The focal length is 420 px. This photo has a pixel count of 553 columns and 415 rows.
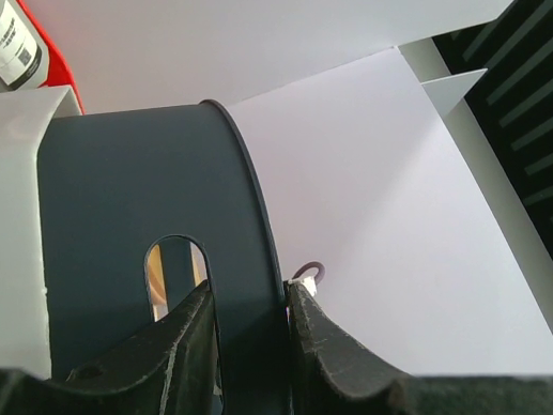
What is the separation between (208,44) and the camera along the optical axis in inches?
29.08

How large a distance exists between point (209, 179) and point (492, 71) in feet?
9.97

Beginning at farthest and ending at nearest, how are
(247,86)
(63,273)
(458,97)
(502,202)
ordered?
1. (502,202)
2. (458,97)
3. (247,86)
4. (63,273)

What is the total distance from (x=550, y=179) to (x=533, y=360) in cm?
206.8

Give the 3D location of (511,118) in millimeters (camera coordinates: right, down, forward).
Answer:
(1502, -569, 2655)

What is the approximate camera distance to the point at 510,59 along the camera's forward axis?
251.4 centimetres

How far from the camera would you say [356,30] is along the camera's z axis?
0.89m

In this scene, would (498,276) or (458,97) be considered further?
(458,97)

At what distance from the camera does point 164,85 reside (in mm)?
793

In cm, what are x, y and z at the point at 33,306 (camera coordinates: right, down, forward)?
(-6.4, 2.6, 10.8)

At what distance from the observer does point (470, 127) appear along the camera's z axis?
2.87 metres

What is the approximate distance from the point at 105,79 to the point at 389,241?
636 millimetres

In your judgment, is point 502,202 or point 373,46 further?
point 502,202

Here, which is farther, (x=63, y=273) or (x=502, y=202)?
(x=502, y=202)

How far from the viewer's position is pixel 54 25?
566mm

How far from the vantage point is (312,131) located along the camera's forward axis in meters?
0.95

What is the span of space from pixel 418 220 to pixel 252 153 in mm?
394

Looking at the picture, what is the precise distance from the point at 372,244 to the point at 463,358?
299mm

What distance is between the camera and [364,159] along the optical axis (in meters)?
0.94

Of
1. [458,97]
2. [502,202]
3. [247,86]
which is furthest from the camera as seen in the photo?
[502,202]

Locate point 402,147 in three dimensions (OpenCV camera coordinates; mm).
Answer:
(288, -138, 955)

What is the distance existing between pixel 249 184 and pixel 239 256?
0.075 ft

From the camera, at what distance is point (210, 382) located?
0.363ft
